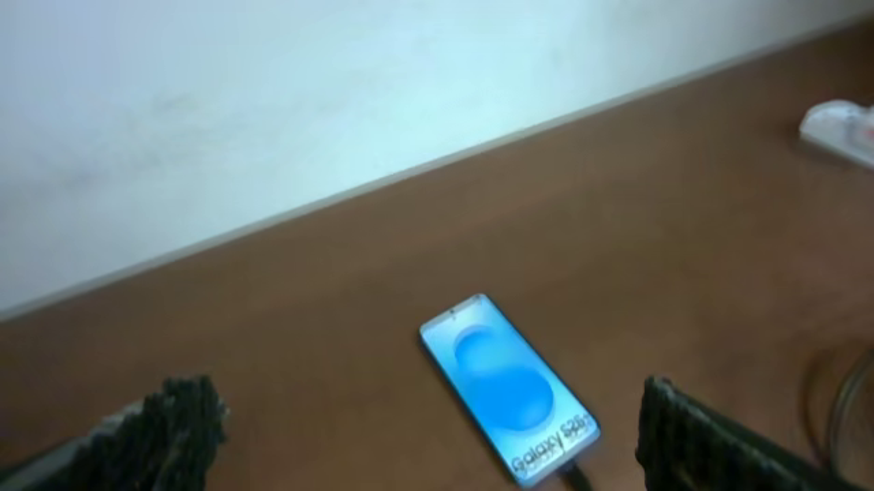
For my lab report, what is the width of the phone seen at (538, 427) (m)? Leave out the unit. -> 0.073
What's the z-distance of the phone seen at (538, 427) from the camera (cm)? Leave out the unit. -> 32.7
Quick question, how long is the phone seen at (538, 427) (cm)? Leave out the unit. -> 16.1
